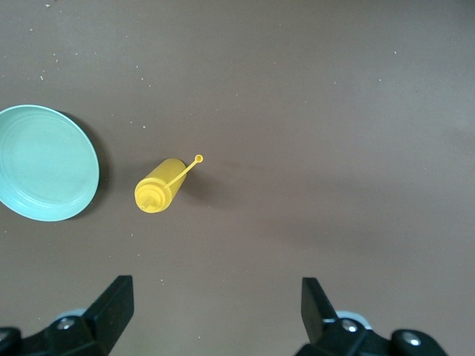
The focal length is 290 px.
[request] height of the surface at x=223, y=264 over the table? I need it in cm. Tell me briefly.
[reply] Relative to the table, the height of the surface at x=223, y=264 is 0.0 centimetres.
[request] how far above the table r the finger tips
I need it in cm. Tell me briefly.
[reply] The tool tip's height over the table is 34.5 centimetres.
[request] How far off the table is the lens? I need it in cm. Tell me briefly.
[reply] The camera is 48.8 centimetres above the table.
